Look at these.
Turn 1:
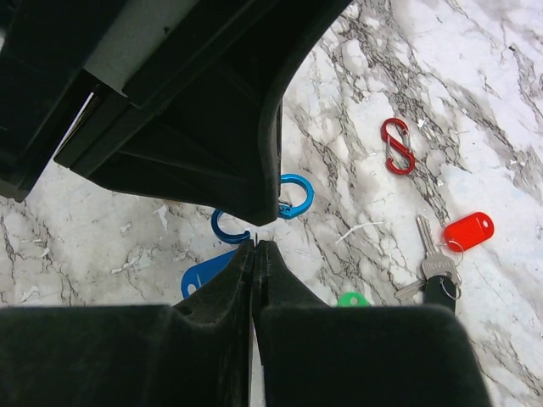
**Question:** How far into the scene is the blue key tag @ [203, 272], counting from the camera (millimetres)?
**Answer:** Approximately 164 mm

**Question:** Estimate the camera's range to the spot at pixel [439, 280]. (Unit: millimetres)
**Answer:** Approximately 234 mm

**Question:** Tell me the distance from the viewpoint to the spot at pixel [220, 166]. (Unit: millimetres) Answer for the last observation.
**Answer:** Approximately 113 mm

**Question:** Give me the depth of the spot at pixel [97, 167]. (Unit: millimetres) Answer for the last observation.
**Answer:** Approximately 96 mm

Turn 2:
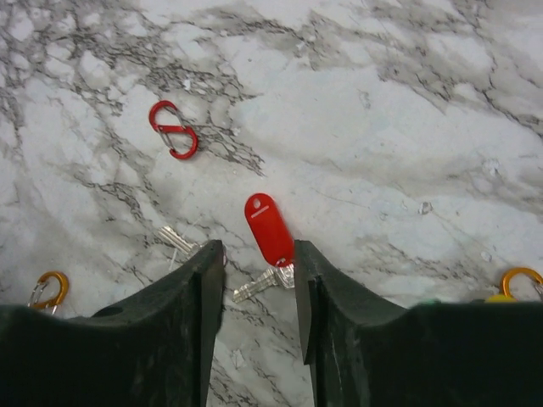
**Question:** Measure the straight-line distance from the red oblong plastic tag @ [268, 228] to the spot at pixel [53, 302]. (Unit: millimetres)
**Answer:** Approximately 160 mm

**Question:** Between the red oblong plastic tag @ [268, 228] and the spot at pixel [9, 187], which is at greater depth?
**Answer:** The spot at pixel [9, 187]

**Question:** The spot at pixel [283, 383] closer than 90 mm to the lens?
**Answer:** No

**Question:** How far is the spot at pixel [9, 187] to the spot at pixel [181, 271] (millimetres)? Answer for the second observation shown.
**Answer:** Approximately 239 mm

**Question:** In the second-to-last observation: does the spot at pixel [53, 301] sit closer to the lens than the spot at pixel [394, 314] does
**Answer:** No

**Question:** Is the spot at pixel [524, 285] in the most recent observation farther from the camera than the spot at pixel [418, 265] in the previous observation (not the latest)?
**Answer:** No

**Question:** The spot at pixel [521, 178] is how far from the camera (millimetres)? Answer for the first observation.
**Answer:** Approximately 279 mm

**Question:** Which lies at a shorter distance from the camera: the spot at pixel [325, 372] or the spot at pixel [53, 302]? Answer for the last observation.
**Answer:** The spot at pixel [325, 372]

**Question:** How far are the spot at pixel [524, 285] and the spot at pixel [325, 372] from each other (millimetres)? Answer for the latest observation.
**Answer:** Approximately 143 mm

